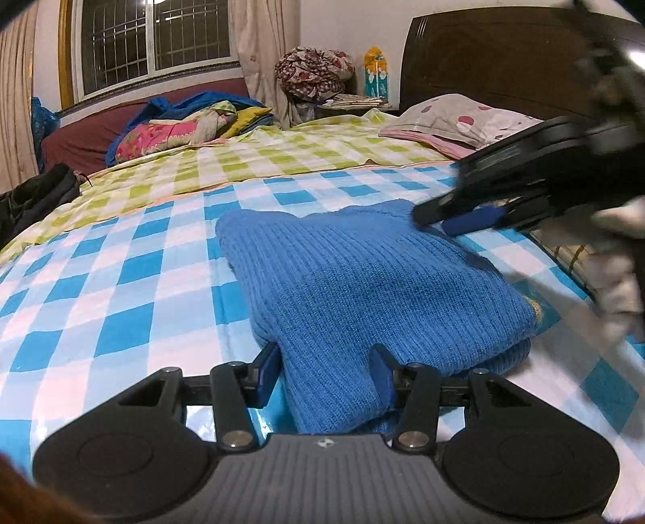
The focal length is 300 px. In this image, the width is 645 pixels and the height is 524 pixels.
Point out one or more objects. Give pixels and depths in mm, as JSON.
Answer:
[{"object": "blue-and-white checked bed cover", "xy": [121, 282], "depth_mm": 270}]

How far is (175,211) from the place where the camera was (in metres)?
0.426

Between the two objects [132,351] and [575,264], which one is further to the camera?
[575,264]

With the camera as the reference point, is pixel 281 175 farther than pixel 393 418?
Yes

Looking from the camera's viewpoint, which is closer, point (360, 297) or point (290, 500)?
point (290, 500)

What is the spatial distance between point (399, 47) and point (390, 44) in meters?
0.094

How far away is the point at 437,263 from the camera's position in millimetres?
157

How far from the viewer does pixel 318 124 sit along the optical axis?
3.764 ft

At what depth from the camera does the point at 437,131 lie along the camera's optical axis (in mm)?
736

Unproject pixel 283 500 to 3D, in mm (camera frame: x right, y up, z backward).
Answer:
(-7, -39, -43)

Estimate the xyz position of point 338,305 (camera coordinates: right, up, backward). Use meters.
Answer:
(0.007, -0.012, -0.147)

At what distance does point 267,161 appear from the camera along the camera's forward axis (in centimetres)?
64.5

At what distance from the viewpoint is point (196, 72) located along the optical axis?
1.609 m

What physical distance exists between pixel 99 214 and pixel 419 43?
1.493m

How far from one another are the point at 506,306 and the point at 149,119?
1.991 metres

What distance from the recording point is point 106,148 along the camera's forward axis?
143.9cm

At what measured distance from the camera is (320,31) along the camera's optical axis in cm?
170.8

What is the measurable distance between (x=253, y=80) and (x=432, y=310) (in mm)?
2117
